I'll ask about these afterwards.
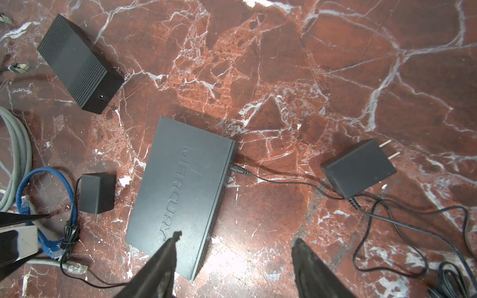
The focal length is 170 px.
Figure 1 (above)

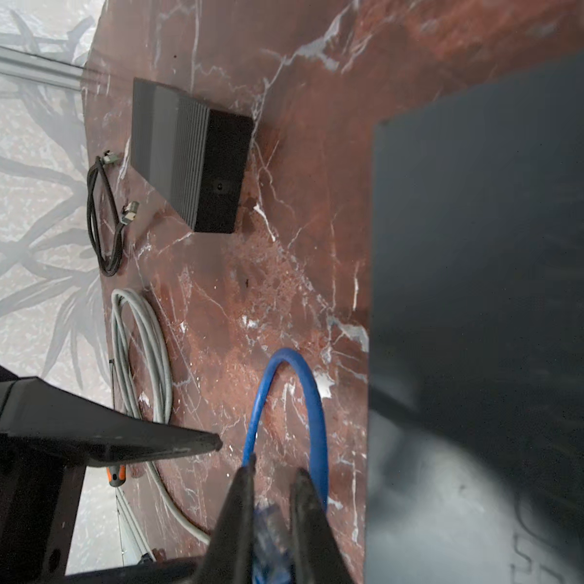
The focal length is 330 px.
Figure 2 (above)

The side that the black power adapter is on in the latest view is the left.
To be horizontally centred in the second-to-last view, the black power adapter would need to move left.
